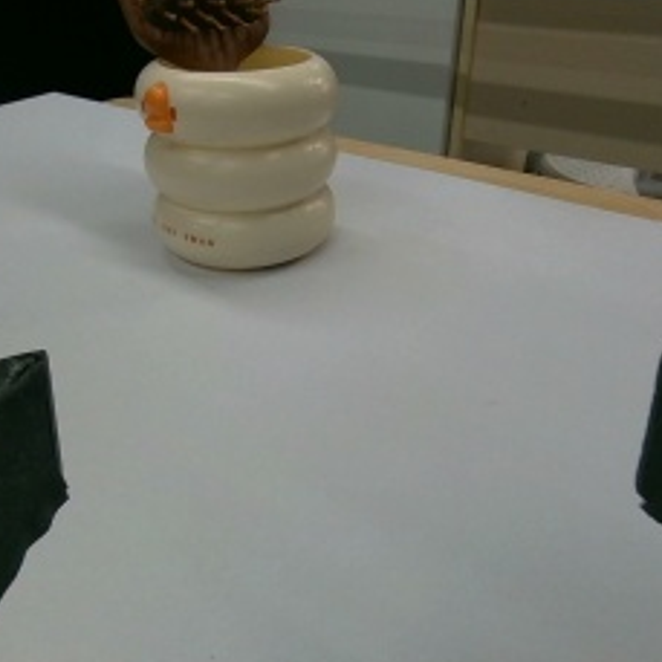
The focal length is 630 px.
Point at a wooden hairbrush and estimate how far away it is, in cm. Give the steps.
Position in the image: (200, 24)
Opposite edges: (131, 30), (267, 30)
Size in the image = 267 - 131 = 136 px
True size ≈ 6.9 cm
Distance from the camera = focal length × true size / size in the image = 630 × 6.9 / 136 = 32.0 cm
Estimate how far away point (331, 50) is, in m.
1.582
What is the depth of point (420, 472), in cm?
21.4
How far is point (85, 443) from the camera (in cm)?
22.8
